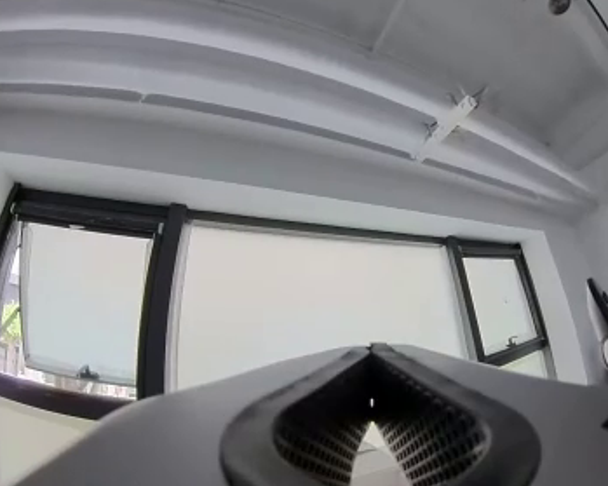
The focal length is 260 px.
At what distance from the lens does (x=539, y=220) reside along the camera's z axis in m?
1.69

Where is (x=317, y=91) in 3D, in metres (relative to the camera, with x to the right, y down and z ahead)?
(0.034, -0.588, 0.930)

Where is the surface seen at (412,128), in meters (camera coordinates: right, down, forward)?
(0.474, -0.524, 1.046)

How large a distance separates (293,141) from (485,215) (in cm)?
131.9

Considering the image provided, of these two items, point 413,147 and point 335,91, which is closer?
point 335,91

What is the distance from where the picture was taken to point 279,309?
4.215 feet

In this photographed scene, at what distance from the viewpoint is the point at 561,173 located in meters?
1.21

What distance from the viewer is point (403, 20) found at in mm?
1512

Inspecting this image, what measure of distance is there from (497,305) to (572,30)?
2.67 meters

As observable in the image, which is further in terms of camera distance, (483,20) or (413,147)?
(483,20)

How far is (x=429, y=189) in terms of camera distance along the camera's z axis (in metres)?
1.41

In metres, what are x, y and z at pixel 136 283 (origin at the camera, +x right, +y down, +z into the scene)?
(-0.767, 0.188, 1.161)

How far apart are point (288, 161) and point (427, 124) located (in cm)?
68.3

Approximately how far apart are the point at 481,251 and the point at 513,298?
0.52 metres

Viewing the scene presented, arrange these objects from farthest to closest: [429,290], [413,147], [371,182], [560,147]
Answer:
1. [560,147]
2. [429,290]
3. [371,182]
4. [413,147]

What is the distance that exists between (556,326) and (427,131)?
192.6 centimetres

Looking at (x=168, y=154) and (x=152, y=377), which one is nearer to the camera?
(x=152, y=377)

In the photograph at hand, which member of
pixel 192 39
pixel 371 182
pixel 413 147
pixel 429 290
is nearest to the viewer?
pixel 192 39

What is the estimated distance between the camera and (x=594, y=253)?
5.696 ft

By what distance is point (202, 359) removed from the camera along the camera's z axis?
43.72 inches

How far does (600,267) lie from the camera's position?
166.9cm

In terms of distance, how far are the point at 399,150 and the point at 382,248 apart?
2.058 feet

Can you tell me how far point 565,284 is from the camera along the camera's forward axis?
1464 mm
